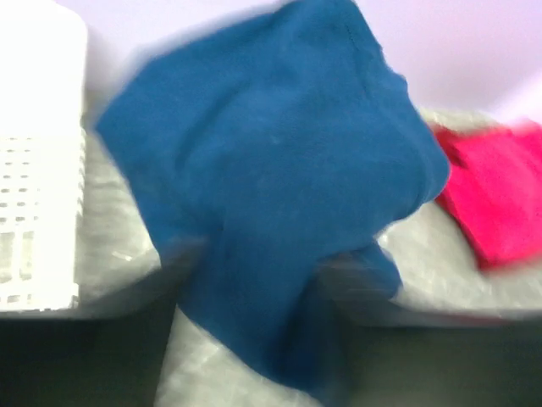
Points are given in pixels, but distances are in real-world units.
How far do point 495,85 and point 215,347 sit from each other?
2.352 ft

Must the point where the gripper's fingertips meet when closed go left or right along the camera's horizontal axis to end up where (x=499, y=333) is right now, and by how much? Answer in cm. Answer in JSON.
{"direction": "right", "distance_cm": 3.6}

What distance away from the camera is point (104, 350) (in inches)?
3.22

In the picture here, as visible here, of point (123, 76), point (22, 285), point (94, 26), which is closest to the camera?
point (22, 285)

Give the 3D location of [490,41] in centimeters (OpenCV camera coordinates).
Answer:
(36.8, -27.4, 54.6)

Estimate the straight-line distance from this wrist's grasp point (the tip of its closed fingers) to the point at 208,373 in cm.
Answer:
34.8

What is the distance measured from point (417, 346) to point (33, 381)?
0.073 m

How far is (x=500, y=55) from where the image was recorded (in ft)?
1.908

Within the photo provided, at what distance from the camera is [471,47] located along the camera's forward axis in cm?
55.3

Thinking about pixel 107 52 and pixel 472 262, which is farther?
pixel 472 262

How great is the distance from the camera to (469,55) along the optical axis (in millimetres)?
571

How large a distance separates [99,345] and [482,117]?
890 millimetres

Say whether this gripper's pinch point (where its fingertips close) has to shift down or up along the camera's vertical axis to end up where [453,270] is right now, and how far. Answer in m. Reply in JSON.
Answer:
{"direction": "down", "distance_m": 0.097}

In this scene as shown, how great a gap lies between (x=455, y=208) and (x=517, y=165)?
124 millimetres

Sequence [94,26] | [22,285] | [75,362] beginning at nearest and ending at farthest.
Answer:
[75,362] → [22,285] → [94,26]

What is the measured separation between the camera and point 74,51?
0.380 metres

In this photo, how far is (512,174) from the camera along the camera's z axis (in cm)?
56.0

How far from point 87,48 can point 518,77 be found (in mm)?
771

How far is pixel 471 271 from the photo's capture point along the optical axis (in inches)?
23.18

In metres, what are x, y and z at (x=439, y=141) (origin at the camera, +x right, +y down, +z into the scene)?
(0.342, -0.130, 0.662)

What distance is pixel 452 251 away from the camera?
1.949 ft

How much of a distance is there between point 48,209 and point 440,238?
0.604 m

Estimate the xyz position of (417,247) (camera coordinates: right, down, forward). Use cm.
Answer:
(26.0, 7.3, 57.8)

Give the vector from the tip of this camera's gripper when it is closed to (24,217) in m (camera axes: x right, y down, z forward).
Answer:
(-0.312, -0.002, 0.275)

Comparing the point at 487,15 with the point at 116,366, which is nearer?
the point at 116,366

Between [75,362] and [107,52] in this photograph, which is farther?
[107,52]

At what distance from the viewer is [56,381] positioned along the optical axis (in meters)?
0.066
